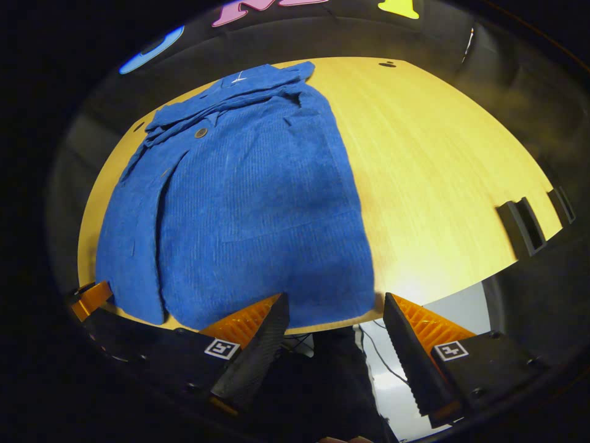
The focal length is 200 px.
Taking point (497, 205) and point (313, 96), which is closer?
point (497, 205)

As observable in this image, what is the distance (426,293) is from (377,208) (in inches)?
3.90

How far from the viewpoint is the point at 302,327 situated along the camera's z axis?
0.455ft

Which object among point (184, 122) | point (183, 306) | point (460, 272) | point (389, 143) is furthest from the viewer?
point (184, 122)

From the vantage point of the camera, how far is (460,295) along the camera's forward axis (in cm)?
74.0

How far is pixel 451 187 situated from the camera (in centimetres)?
16.6

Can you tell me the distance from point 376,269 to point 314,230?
0.064 m

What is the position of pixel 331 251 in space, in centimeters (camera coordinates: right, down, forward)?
(2.9, 2.8, 15.4)

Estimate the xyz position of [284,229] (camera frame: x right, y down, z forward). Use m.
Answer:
(-0.009, 0.007, 0.170)

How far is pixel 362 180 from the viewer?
18.7cm

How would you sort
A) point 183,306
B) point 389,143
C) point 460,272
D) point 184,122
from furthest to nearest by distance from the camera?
point 184,122 → point 389,143 → point 183,306 → point 460,272

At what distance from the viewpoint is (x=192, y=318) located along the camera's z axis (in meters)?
0.146

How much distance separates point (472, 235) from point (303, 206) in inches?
6.89

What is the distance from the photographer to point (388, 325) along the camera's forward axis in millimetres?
110

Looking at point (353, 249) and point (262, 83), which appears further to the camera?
point (262, 83)

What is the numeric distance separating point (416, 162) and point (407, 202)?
0.225 feet

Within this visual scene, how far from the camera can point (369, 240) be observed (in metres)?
0.159

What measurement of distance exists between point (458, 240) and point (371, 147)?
0.505 ft

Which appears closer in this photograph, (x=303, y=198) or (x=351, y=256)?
(x=351, y=256)

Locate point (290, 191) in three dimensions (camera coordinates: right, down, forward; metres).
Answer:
(-0.005, -0.032, 0.185)

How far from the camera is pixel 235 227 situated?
0.180m

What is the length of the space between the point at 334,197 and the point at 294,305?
11.1 cm

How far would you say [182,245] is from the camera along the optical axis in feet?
0.571
